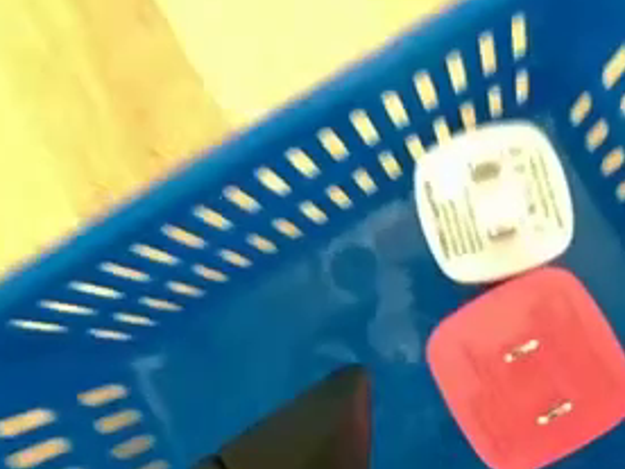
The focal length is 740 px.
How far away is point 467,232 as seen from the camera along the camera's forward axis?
140 millimetres

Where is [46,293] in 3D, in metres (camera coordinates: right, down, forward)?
(-0.047, 0.011, 0.142)

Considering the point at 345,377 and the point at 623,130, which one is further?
the point at 623,130

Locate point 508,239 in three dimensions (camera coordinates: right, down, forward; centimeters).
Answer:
(3.8, 0.1, 13.8)

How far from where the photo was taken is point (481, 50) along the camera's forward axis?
0.437 ft

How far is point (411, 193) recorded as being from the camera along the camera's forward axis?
0.181 metres

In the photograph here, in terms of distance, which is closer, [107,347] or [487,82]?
[487,82]

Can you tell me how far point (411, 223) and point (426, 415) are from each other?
0.157 feet

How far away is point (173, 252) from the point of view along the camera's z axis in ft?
0.500

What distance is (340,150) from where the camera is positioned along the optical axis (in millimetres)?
145

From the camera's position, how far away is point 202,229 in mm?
149

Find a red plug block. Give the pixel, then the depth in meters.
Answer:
(533, 370), 0.132 meters

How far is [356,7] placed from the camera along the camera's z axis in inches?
7.50

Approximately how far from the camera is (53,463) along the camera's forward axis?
0.158 metres

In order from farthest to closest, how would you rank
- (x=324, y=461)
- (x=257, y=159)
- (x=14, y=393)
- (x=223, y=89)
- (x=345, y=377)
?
(x=223, y=89), (x=14, y=393), (x=257, y=159), (x=345, y=377), (x=324, y=461)

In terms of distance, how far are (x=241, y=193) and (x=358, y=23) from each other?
0.071 m

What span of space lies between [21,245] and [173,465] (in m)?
0.072
